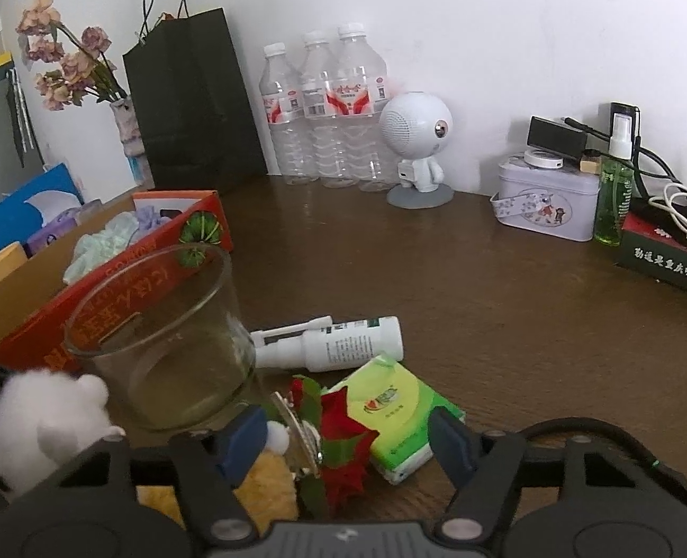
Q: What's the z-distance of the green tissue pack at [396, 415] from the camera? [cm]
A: Approx. 18.3 centimetres
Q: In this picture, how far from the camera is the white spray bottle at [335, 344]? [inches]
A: Approx. 9.0 inches
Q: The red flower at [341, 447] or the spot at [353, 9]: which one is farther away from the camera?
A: The spot at [353, 9]
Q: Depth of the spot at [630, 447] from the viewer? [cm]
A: Approx. 14.8 centimetres
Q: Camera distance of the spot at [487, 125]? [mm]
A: Approx. 405 millimetres
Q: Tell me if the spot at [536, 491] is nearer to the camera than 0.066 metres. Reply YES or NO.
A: NO
